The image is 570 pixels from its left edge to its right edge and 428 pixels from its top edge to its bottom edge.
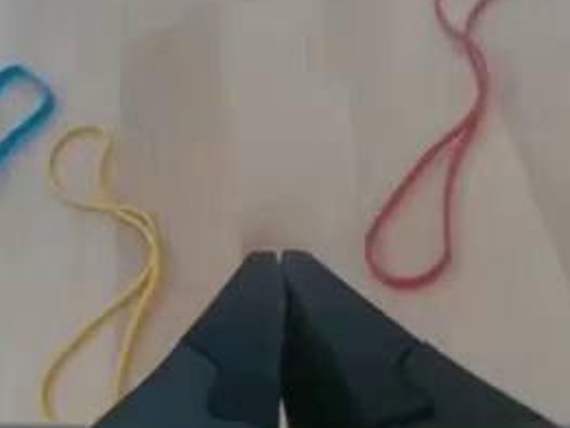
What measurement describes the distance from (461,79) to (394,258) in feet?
0.243

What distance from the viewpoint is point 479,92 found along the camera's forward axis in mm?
251

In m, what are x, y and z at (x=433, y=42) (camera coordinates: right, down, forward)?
(0.054, -0.064, 0.269)

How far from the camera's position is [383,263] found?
0.226 meters

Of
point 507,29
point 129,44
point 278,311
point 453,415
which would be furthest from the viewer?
point 129,44

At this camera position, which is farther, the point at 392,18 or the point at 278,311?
the point at 392,18

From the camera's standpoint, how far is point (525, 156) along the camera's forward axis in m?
0.234

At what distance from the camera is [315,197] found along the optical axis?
0.245 metres

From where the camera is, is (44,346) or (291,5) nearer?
(44,346)

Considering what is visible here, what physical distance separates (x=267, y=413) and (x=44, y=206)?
0.235 metres

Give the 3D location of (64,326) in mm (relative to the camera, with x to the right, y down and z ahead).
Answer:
(-78, 39, 243)

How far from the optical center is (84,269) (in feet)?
0.834

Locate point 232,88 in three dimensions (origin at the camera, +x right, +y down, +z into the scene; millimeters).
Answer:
(-22, -51, 284)

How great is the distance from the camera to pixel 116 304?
0.242 m

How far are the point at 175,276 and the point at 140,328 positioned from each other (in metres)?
0.021

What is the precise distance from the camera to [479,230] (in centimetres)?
22.4

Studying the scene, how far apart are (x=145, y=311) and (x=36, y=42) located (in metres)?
0.172

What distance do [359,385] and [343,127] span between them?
19.5cm

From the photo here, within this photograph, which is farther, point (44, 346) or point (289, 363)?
point (44, 346)

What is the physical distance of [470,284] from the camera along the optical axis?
0.707ft

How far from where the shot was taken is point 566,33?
0.838 feet

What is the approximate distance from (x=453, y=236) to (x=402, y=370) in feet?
0.516

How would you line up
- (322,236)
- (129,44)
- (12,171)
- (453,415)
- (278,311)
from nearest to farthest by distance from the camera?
(453,415) < (278,311) < (322,236) < (12,171) < (129,44)
